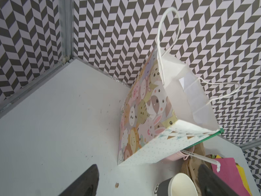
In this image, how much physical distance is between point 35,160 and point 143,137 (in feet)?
0.885

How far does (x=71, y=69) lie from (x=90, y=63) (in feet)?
0.371

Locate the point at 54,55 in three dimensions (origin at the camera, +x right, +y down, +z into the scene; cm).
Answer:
(-30.8, -15.8, 51.5)

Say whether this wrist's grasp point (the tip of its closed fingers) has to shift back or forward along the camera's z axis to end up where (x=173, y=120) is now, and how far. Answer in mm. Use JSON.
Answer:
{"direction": "forward", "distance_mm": 62}

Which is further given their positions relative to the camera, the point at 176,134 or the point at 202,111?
the point at 202,111

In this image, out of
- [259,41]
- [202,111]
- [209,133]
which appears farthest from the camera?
[259,41]

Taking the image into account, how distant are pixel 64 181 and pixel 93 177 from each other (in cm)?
27.2

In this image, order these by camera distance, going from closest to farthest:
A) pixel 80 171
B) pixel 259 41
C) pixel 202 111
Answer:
pixel 202 111, pixel 80 171, pixel 259 41

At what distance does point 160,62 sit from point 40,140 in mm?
353

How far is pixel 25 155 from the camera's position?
0.288 metres

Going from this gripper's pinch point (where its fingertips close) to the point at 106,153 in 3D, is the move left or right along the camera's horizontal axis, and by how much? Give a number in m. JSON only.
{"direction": "left", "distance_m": 0.084}

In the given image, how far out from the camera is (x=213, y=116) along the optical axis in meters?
0.204

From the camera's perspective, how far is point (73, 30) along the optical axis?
1.660 ft

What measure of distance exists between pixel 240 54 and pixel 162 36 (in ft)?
0.996

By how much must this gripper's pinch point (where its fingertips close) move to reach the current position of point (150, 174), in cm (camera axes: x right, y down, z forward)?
(5.3, 18.5, 25.6)

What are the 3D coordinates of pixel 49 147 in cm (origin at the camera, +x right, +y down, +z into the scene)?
(-20.9, 12.3, 31.0)

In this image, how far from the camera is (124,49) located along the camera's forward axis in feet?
1.602

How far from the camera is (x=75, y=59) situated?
536 mm

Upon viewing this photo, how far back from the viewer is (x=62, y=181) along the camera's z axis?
0.276 m

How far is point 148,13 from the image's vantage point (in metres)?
0.390

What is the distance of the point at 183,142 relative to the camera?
0.214 meters

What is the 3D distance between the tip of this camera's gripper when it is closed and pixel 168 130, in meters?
0.092

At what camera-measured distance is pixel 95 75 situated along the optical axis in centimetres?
52.3

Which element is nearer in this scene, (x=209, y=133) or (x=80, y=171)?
(x=209, y=133)

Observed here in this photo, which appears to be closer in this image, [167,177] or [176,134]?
[176,134]

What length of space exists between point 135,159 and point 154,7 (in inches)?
17.59

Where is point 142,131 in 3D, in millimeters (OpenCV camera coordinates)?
(28, 66, 224)
